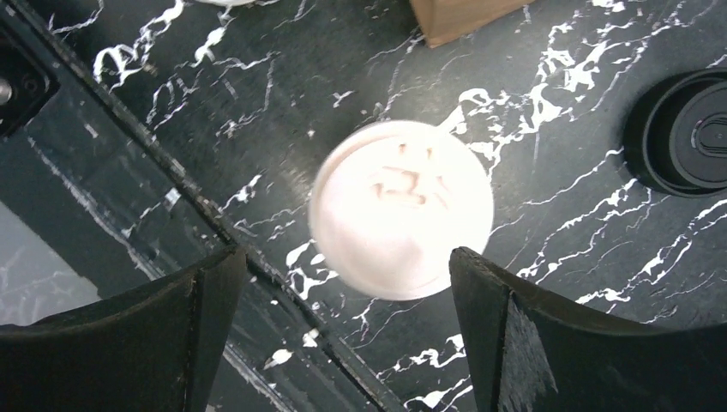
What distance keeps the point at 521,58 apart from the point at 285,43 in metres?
0.171

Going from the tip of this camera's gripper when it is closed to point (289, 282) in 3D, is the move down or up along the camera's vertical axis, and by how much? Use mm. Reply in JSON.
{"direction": "down", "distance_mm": 43}

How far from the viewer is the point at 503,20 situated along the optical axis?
0.261 metres

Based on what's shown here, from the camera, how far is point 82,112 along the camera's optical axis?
0.940 ft

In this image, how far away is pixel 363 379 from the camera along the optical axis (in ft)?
1.084

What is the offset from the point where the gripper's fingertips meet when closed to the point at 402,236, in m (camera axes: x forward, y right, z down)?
(0.033, 0.027, -0.005)

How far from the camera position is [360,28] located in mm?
266

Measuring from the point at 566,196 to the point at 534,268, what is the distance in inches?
2.46

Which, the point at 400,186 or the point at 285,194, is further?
the point at 285,194

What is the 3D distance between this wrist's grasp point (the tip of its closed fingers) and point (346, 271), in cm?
3.9

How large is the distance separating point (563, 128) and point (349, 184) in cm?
19.1

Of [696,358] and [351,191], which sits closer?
[696,358]

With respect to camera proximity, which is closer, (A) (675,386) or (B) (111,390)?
(A) (675,386)

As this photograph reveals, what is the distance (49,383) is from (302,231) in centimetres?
24.5

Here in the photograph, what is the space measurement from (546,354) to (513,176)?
0.766 feet

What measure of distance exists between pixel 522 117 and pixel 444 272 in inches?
6.23

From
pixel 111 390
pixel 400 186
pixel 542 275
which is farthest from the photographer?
pixel 542 275

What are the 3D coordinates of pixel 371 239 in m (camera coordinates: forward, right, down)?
(0.185, 0.004, 0.014)

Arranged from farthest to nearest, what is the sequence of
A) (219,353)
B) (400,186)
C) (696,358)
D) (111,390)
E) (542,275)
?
(542,275) → (400,186) → (219,353) → (111,390) → (696,358)

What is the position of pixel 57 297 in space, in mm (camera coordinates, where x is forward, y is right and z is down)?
(320, -268, 76)

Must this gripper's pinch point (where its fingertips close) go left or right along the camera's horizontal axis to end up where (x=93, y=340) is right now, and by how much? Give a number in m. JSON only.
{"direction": "left", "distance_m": 0.040}

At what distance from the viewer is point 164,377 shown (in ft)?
0.289

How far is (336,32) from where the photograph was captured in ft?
0.875

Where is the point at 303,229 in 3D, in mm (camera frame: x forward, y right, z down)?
(300, -49, 16)

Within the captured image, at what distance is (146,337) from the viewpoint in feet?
0.264

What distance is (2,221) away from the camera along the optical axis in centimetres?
30.7

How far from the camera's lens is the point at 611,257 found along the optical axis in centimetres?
29.7
